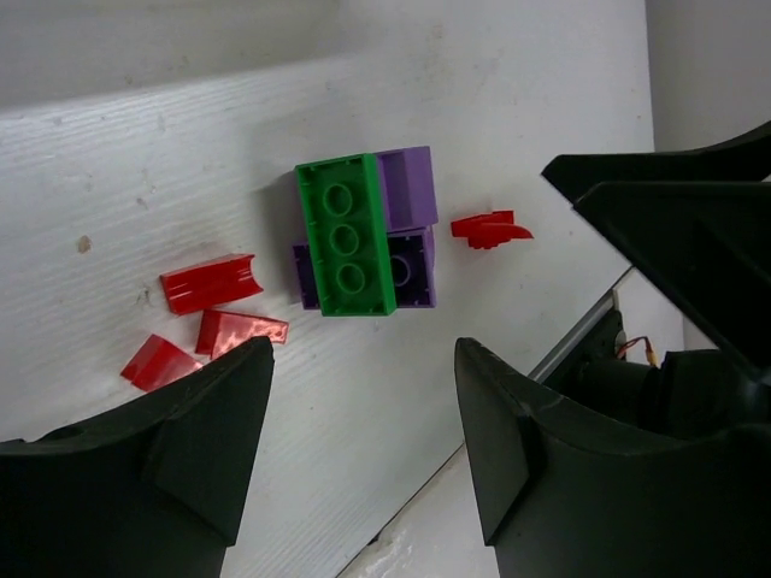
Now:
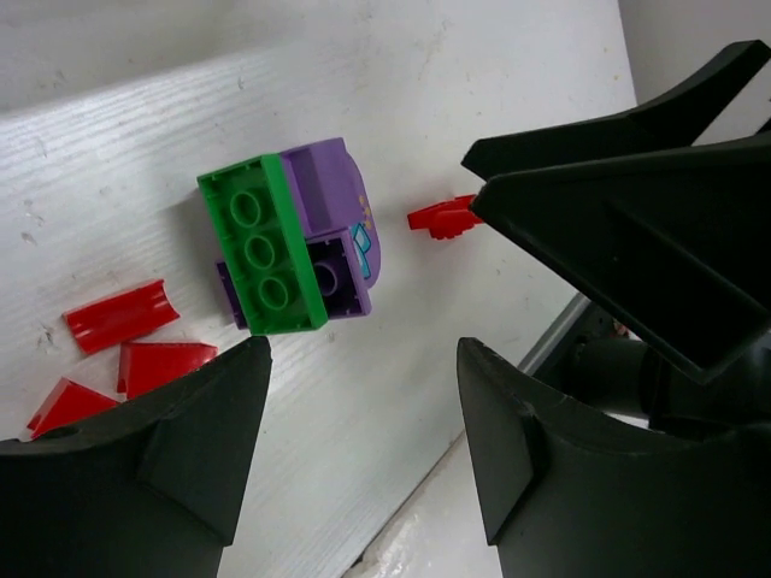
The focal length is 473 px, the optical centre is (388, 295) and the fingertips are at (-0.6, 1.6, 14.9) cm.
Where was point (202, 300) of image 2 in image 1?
[274, 278]
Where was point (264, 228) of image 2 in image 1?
[351, 218]
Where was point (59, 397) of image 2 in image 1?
[156, 351]
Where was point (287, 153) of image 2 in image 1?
[381, 154]
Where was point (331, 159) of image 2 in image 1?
[419, 164]
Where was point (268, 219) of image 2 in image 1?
[356, 211]
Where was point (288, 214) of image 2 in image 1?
[377, 209]
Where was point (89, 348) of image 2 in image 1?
[179, 310]
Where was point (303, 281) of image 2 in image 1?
[382, 270]
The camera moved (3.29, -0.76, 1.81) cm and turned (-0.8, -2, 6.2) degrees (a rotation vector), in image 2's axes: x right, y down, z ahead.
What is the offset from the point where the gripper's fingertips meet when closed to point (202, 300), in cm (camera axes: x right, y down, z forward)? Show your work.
In image 1: (274, 278)
Lens distortion: small
Without the rotation = (274, 278) rotated by (0.8, 2, -6.2) degrees = (290, 283)
Shift in x = 290 - 202 = 88 px
Pixels from centre = 290 - 388 = -98 px
Depth = (focal length × move right - pixels from centre × move ahead) / shift = (473 × 3.29 - (-98) × 1.81) / 88 = (1556.17 - (-177.38)) / 88 = 1733.55 / 88 = 19.7 cm
Right of the camera = (x - centre x) × depth / focal length = (202 - 388) × 19.7 / 473 = -7.7 cm
Down from the camera = (y - centre y) × depth / focal length = (300 - 295) × 19.7 / 473 = 0.2 cm
From the fingertips = (right, down, depth) - fingertips = (-7.7, 0.2, 19.7) - (-0.6, 1.6, 14.9) = (-7.1, -1.4, 4.8) cm
Between the fingers? no
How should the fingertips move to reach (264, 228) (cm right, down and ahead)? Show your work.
In image 1: (351, 218)
Lens distortion: small
Without the rotation = (351, 218) rotated by (0.8, 2, -6.2) degrees = (359, 215)
Shift in x = 359 - 264 = 95 px
Pixels from centre = 359 - 388 = -29 px
Depth = (focal length × move right - pixels from centre × move ahead) / shift = (473 × 3.29 - (-29) × 1.81) / 95 = (1556.17 - (-52.49)) / 95 = 1608.66 / 95 = 16.9 cm
Right of the camera = (x - centre x) × depth / focal length = (264 - 388) × 16.9 / 473 = -4.4 cm
Down from the camera = (y - centre y) × depth / focal length = (228 - 295) × 16.9 / 473 = -2.4 cm
From the fingertips = (right, down, depth) - fingertips = (-4.4, -2.4, 16.9) - (-0.6, 1.6, 14.9) = (-3.8, -4.0, 2.0) cm
Between the fingers? no
